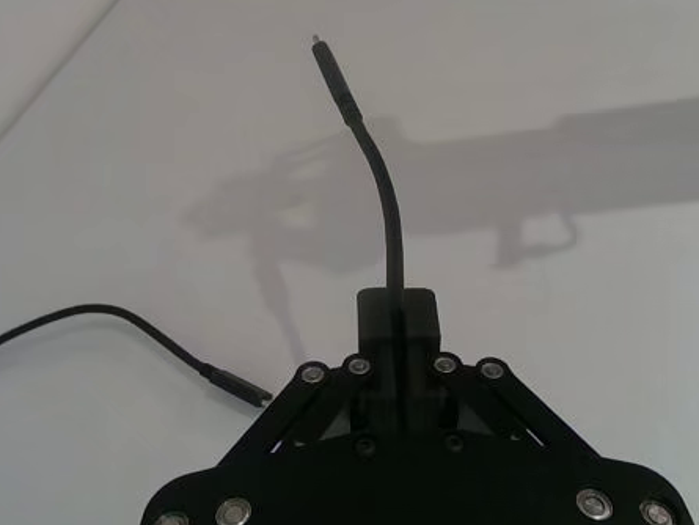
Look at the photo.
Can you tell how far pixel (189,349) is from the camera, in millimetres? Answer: 297 millimeters
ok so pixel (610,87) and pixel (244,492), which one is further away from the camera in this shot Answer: pixel (610,87)
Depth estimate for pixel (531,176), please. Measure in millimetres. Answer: 331 millimeters
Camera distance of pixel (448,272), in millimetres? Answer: 300 millimeters
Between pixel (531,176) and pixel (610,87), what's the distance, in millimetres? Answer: 92 millimeters
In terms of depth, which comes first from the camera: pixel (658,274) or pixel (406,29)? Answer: pixel (658,274)
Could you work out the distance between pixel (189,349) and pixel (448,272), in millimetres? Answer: 129 millimeters
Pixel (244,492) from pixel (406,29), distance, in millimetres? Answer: 399 millimeters
